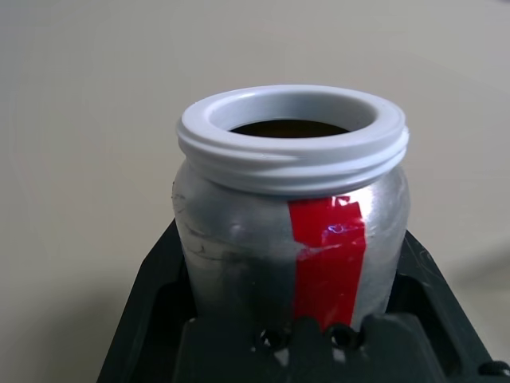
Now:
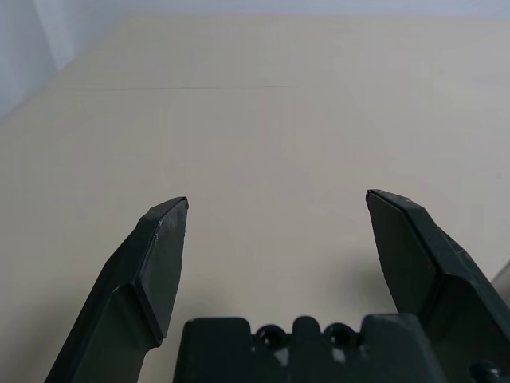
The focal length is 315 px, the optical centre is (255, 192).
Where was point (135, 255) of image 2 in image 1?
on the gripper
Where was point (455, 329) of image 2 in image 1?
on the gripper
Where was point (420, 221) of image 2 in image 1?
on the gripper
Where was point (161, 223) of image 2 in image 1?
on the gripper
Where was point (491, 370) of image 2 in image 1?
on the gripper
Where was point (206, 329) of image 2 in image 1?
on the gripper
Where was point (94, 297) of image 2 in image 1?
on the gripper
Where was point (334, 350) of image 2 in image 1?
on the gripper
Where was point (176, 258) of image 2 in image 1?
on the gripper
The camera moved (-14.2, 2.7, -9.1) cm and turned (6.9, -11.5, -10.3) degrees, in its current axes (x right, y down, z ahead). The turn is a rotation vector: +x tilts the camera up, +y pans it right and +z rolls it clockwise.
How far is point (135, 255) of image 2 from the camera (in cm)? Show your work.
In image 1: it moves with the camera, so can't triangulate
Estimated depth ≈ 8.5 cm
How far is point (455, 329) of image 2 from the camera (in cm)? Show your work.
In image 1: it moves with the camera, so can't triangulate
Estimated depth ≈ 7.5 cm
